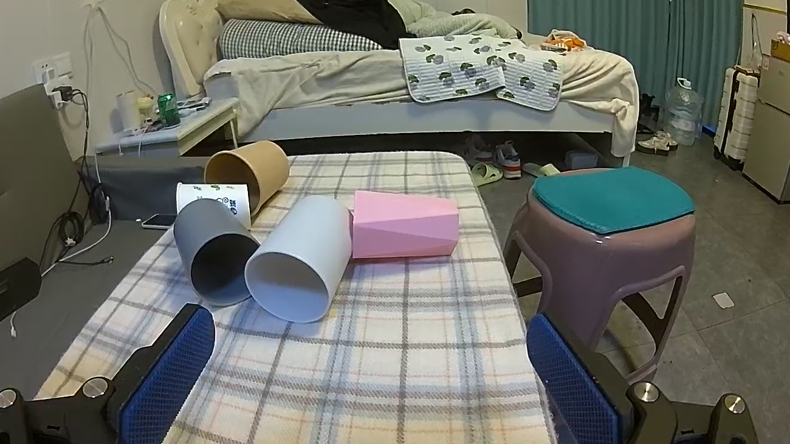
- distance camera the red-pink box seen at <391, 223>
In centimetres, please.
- Approx. 32.7 centimetres.
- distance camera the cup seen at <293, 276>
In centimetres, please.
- Approx. 30.8 centimetres.
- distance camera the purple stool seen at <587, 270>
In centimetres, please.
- Approx. 45.1 centimetres.
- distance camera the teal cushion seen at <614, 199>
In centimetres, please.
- Approx. 51.0 centimetres.
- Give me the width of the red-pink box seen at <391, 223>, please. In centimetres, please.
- Approx. 5.7 centimetres.
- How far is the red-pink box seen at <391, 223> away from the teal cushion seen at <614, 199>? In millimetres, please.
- Approx. 414 millimetres.
